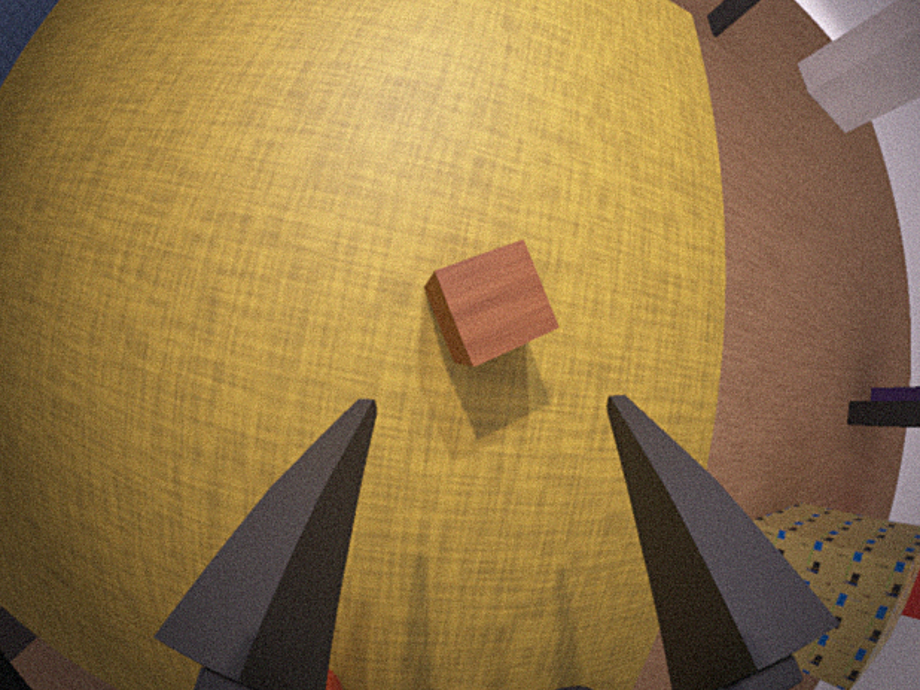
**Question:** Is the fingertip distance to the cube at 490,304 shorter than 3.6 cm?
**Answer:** nope

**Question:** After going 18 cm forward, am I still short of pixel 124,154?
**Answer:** nope

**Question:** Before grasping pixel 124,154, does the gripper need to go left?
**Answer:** yep

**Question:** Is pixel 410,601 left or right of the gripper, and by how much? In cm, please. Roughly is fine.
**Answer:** left: 5 cm

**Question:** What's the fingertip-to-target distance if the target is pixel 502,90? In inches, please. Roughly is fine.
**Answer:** 9 in

